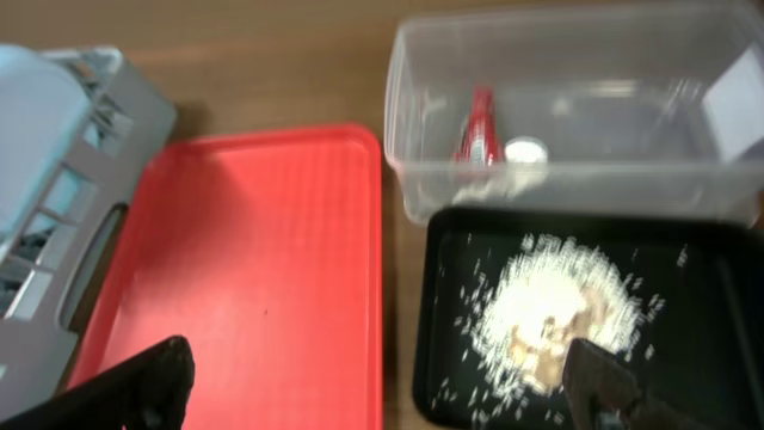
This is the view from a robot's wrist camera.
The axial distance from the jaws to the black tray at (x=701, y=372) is 15.0 cm.
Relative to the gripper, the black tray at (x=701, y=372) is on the right.
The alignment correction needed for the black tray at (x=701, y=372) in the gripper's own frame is 25.0 cm to the right and 16.4 cm down.
